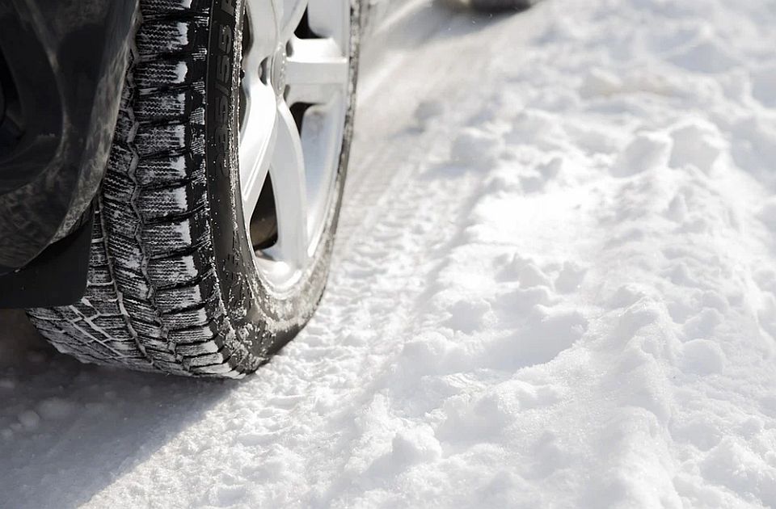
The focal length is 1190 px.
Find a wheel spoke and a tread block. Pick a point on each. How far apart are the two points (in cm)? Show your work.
Wheel spoke: at (288, 191), depth ≈ 110.1 cm
Tread block: at (171, 200), depth ≈ 84.1 cm
Gap in the image plane ≈ 6.4 cm
Depth gap = 110.1 - 84.1 = 26.0 cm
Total distance = √(gap in the image plane² + depth gap²) = √(6.4² + 26.0²) = 26.8 cm
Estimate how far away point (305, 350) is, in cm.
109.6
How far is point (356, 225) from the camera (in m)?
1.328
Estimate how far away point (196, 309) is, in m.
0.889
